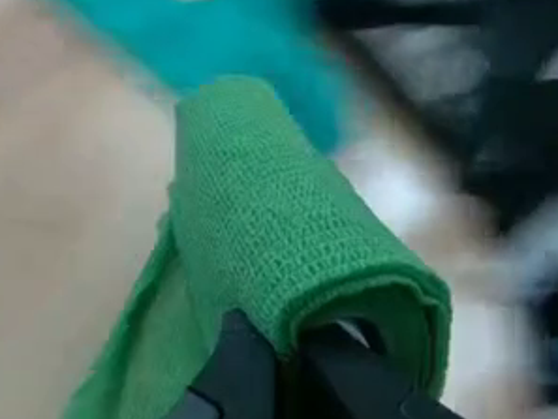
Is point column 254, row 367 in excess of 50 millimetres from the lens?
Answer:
yes
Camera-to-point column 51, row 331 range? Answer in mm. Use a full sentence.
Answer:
The camera's distance to point column 51, row 331 comes out to 154 millimetres.
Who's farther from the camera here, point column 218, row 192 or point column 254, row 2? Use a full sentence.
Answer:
Of point column 218, row 192 and point column 254, row 2, the one farther from the camera is point column 254, row 2.
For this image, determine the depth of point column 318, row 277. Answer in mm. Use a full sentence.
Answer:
The camera depth at point column 318, row 277 is 86 millimetres.
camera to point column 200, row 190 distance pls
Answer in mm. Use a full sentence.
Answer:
From the viewpoint of this photo, point column 200, row 190 is 118 millimetres away.
